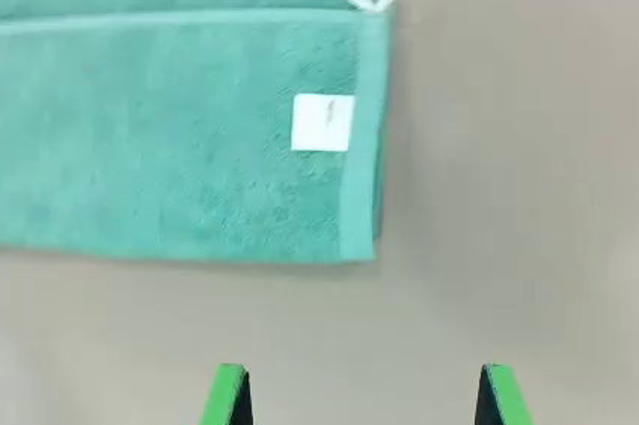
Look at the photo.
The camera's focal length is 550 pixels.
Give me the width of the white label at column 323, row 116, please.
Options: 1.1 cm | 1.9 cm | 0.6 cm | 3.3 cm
3.3 cm
